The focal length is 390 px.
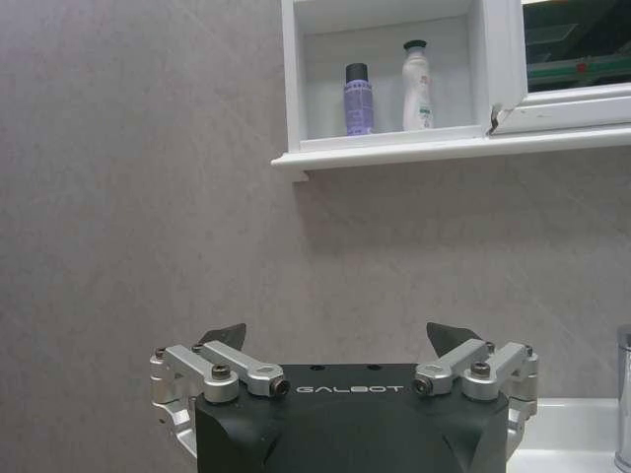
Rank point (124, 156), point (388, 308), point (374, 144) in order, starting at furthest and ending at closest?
1. point (124, 156)
2. point (388, 308)
3. point (374, 144)

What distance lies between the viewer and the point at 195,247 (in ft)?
2.249

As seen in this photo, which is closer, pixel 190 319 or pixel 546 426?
pixel 546 426

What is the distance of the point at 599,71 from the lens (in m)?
0.518

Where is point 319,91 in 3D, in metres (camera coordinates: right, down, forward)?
(0.003, -0.253, 0.643)

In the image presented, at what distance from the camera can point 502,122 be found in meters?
0.496

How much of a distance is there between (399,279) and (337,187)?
0.182m

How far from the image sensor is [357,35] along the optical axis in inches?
24.95

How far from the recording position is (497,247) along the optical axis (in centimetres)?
60.1

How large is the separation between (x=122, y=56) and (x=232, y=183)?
328mm

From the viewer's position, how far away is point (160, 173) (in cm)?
69.8

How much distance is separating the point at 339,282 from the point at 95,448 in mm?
564

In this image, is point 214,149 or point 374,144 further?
point 214,149

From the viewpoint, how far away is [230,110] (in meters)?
0.677

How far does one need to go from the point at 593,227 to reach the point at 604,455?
328 mm

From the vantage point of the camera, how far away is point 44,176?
0.736 meters

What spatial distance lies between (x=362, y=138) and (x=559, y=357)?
1.476ft

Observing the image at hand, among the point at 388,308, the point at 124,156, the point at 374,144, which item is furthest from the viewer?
the point at 124,156

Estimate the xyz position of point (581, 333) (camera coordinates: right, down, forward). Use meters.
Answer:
(0.402, 0.140, 0.581)

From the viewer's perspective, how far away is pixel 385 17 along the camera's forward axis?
1.990 ft

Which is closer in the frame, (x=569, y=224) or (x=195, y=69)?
(x=569, y=224)

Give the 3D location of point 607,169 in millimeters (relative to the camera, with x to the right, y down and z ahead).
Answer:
(438, -109, 576)

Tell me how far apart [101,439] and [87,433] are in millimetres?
31
